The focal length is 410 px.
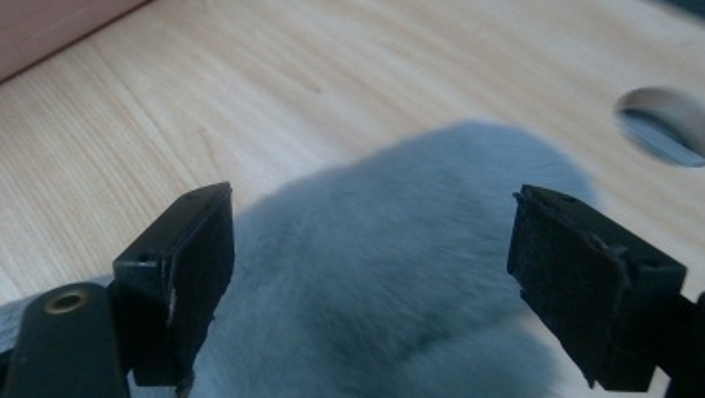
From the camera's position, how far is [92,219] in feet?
0.560

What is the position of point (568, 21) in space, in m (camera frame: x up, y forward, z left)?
(0.104, 0.247, -0.127)

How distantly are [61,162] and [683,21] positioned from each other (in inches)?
13.60

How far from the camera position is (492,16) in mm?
246

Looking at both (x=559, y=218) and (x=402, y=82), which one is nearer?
(x=559, y=218)

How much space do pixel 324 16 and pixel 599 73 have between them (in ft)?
0.506

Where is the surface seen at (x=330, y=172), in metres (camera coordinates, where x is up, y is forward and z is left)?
(0.012, 0.189, 0.010)

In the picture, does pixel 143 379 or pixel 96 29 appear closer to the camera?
pixel 143 379

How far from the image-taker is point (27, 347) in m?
0.049

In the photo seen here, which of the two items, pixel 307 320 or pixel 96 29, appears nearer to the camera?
pixel 307 320

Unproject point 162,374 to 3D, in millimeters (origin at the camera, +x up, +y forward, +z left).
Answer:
(-28, 64, 30)

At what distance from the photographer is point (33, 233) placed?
166mm

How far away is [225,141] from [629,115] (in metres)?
0.202

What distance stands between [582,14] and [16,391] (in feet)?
0.985

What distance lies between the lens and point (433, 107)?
0.210 meters

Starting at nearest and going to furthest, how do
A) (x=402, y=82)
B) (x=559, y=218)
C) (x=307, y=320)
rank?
(x=559, y=218), (x=307, y=320), (x=402, y=82)

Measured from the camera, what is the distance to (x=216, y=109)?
7.96 inches

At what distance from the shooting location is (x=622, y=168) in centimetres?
19.8

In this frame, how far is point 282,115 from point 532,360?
0.486 feet

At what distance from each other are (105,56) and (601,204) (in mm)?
258

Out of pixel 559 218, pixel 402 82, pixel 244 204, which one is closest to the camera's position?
pixel 559 218

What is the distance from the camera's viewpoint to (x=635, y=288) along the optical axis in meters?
0.067

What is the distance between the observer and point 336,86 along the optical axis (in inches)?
8.41
